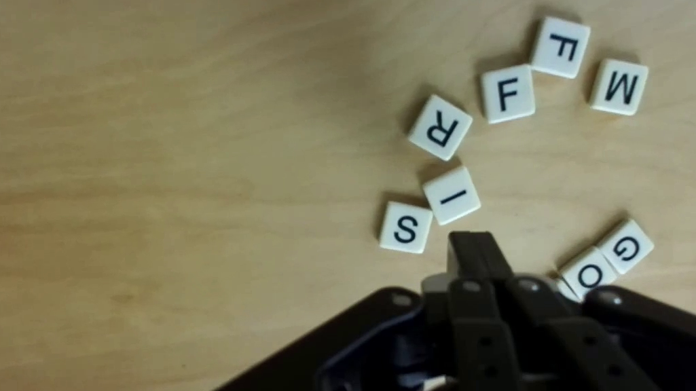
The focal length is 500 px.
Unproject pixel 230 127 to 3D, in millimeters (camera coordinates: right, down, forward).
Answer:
(-42, -24, 183)

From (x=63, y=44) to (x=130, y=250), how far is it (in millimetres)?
75

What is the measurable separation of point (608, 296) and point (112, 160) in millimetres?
166

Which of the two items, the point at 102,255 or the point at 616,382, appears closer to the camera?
the point at 616,382

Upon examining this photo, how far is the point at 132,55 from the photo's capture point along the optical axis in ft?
0.57

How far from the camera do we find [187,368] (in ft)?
0.69

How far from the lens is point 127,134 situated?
18.2 centimetres

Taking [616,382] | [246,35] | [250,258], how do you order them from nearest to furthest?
1. [616,382]
2. [246,35]
3. [250,258]

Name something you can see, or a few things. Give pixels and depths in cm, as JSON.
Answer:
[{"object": "letter tiles", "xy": [508, 93], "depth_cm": 18.1}]

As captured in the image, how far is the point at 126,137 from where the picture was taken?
0.18 m

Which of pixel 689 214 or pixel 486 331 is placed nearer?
pixel 486 331

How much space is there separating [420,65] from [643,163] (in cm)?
10.2

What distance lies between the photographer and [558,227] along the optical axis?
0.664ft

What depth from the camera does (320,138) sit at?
0.610 feet

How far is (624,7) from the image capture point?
0.18 metres

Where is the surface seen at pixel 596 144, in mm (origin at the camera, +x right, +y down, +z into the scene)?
(99, -21, 193)

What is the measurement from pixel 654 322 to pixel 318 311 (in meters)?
0.13

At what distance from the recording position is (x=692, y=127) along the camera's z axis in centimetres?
19.4
